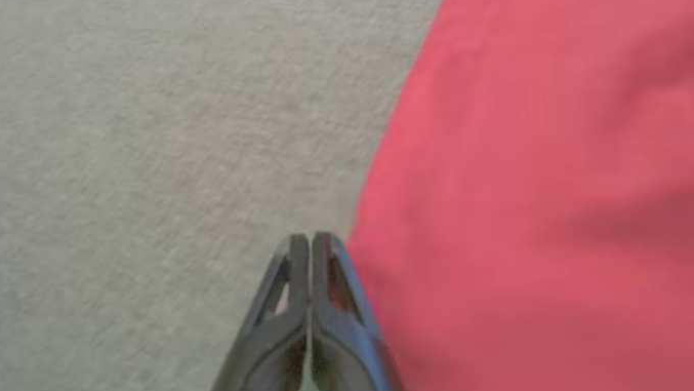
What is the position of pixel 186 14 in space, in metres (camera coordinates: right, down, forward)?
(-0.065, -0.073, 0.202)

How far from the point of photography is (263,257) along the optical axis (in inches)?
4.85

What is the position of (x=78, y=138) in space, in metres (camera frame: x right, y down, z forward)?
(-0.096, -0.021, 0.173)

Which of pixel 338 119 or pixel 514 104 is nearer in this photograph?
pixel 514 104

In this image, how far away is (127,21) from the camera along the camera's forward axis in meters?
0.213

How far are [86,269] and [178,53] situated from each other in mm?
89

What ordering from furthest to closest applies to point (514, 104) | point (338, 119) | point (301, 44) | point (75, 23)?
point (75, 23) → point (301, 44) → point (338, 119) → point (514, 104)

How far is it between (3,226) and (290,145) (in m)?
0.103

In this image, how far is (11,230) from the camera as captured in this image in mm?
156

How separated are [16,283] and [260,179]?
0.268 feet

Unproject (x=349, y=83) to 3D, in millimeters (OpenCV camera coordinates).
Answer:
(0, -33, 151)

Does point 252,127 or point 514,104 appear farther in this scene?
point 252,127

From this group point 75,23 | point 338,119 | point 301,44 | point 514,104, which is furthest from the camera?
point 75,23

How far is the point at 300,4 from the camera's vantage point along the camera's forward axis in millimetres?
183

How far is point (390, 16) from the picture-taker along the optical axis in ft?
0.540

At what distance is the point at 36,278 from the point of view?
141 millimetres

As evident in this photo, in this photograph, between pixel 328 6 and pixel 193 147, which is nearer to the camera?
pixel 193 147

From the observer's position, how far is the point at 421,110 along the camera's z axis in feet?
0.389

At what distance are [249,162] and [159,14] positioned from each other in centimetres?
10.7

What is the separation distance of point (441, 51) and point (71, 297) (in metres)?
0.118

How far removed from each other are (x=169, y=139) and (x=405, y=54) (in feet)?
0.255

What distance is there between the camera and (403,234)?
107 millimetres

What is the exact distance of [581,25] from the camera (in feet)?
0.385
